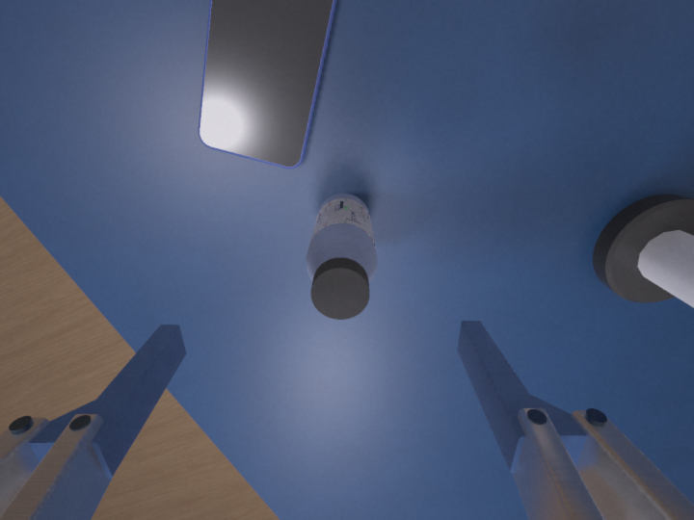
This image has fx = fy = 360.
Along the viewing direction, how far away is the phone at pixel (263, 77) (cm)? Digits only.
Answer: 24.8
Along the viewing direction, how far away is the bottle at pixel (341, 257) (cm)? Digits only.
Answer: 19.0
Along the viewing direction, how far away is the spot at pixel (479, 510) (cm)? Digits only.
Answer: 45.1
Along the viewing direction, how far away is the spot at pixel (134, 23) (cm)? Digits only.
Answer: 24.3
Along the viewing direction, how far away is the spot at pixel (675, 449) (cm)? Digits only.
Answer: 40.5
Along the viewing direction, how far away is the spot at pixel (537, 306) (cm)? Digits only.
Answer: 33.1
